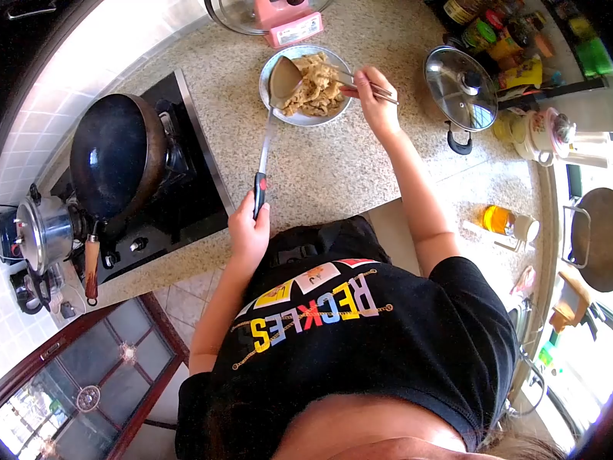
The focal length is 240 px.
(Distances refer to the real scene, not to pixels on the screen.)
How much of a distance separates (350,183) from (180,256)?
1.570ft

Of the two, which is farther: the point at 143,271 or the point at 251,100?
the point at 143,271

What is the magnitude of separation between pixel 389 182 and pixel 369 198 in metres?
0.062

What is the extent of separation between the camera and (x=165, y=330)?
153.7cm

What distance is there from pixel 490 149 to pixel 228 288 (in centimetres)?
74.3

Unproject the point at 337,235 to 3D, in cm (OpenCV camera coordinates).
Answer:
(5.5, 1.0, 42.2)

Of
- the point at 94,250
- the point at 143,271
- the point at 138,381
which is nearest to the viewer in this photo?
the point at 94,250

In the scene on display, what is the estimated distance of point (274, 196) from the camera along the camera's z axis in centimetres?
53.3

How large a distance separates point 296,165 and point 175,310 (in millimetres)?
1701

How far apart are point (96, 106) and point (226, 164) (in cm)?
36.4

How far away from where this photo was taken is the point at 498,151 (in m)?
0.495

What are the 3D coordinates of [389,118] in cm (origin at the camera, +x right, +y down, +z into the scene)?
(13.3, -17.4, 32.6)

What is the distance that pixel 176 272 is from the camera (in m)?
0.585

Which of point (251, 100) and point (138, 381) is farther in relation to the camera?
point (138, 381)

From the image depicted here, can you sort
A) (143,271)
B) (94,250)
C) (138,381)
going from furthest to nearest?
(138,381)
(143,271)
(94,250)

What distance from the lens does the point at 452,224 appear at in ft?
1.783

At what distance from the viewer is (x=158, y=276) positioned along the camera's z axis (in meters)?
0.586

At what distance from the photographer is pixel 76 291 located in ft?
2.024

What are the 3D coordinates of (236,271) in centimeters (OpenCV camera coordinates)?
(-11.2, 6.7, 36.4)

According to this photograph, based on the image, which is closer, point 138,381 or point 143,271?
point 143,271

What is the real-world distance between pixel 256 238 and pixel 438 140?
0.492 metres

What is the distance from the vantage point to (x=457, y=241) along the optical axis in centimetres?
55.7

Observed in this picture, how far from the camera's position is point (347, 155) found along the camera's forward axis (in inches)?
19.98
